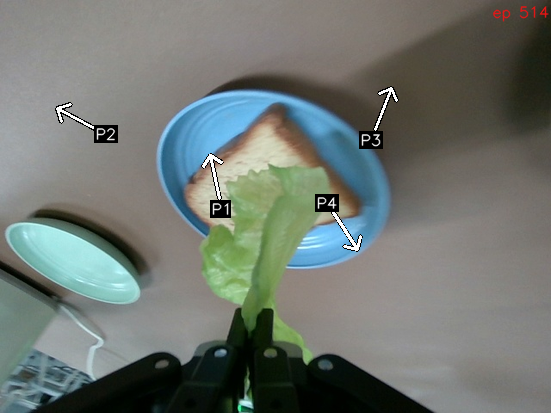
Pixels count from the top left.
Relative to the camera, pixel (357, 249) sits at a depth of 298 mm.
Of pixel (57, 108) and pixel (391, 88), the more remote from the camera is pixel (57, 108).
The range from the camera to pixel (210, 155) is 286 mm.
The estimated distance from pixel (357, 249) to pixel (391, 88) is 139 mm.
